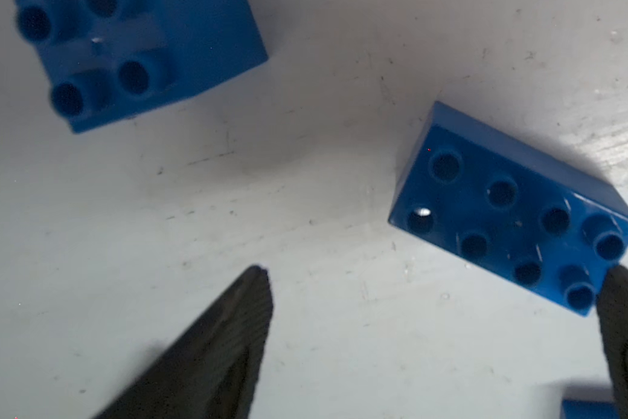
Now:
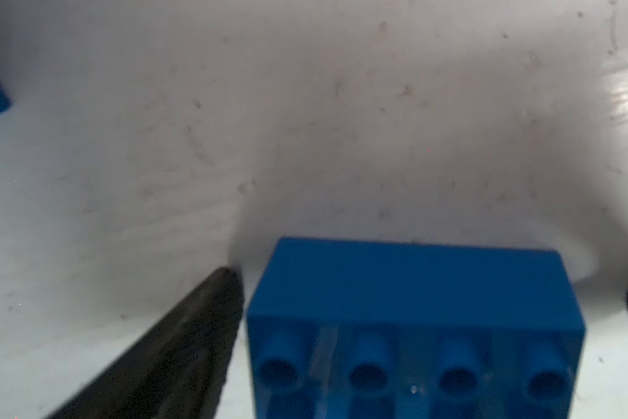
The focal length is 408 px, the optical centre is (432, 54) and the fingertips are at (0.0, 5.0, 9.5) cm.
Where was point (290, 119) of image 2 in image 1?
[451, 73]
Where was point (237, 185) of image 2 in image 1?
[408, 121]
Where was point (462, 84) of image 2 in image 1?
[568, 52]
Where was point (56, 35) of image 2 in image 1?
[307, 12]
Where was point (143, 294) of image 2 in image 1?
[329, 203]
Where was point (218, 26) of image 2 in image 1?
[412, 8]
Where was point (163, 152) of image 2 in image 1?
[361, 95]
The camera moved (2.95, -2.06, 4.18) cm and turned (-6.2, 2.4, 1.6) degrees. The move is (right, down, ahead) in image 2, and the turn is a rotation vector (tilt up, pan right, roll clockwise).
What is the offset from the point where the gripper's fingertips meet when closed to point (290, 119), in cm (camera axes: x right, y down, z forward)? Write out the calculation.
In image 1: (451, 73)
Lens distortion: small
Without the rotation = (451, 73) rotated by (6.2, -2.4, -1.6) degrees = (434, 29)
Shift in x = 434 - 290 = 144 px
Pixels from centre = 434 - 432 = 2 px
Depth = (focal length * move right - pixels from centre * move ahead) / shift = (408 * 2.95 - 2 * 4.18) / 144 = (1203.6 - 8.36) / 144 = 1195.24 / 144 = 8.3 cm
Right of the camera = (x - centre x) * depth / focal length = (290 - 432) * 8.3 / 408 = -2.9 cm
Down from the camera = (y - centre y) * depth / focal length = (119 - 54) * 8.3 / 408 = 1.3 cm
Offset = (right, down, depth) - fingertips = (-2.9, 1.3, 8.3) - (0.0, 5.0, 9.5) = (-2.9, -3.7, -1.2) cm
Between the fingers? no
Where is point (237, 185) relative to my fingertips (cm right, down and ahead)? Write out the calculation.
In image 1: (408, 121)
Lens distortion: small
Without the rotation = (408, 121) rotated by (6.2, -2.4, -1.6) degrees = (392, 77)
Shift in x = 392 - 237 = 155 px
Pixels from centre = 392 - 432 = -40 px
Depth = (focal length * move right - pixels from centre * move ahead) / shift = (408 * 2.95 - (-40) * 4.18) / 155 = (1203.6 - (-167.2)) / 155 = 1370.8 / 155 = 8.8 cm
Right of the camera = (x - centre x) * depth / focal length = (237 - 432) * 8.8 / 408 = -4.2 cm
Down from the camera = (y - centre y) * depth / focal length = (185 - 54) * 8.8 / 408 = 2.8 cm
Offset = (right, down, depth) - fingertips = (-4.2, 2.8, 8.8) - (0.0, 5.0, 9.5) = (-4.2, -2.2, -0.7) cm
Between the fingers? no
